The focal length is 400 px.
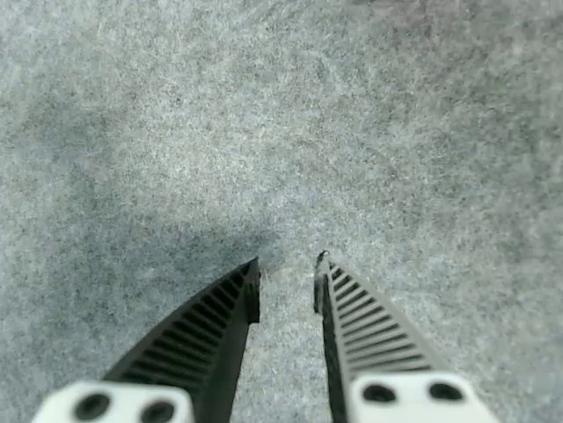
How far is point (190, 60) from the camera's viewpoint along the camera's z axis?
16.2 centimetres

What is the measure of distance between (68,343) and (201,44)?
14.2 cm

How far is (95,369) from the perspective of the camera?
175 mm

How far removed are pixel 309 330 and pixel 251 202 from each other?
0.054m

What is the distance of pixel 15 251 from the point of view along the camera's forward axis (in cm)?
18.4

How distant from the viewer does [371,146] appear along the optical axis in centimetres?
14.5

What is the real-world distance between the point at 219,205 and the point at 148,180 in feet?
0.111

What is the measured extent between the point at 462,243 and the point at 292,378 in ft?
0.263

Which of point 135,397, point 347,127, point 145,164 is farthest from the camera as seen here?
point 145,164

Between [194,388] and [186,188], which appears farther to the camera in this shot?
[186,188]

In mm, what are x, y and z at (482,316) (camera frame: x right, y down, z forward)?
(68, 36, 135)

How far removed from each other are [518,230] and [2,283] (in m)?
0.218

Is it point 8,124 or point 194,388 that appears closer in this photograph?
point 194,388

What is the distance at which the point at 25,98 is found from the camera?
18.1 centimetres

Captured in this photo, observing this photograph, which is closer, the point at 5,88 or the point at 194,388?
the point at 194,388

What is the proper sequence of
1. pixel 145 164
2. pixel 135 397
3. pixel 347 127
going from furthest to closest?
pixel 145 164, pixel 347 127, pixel 135 397

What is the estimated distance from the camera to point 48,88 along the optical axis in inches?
7.01

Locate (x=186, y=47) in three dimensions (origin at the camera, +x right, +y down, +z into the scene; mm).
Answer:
(-39, -67, 163)

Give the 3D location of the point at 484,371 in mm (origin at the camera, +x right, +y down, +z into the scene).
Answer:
(69, 54, 135)

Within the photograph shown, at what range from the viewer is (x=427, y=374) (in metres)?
0.074

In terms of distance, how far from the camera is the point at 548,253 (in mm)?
130

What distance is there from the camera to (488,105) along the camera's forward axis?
135mm

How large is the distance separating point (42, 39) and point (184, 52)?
71 mm
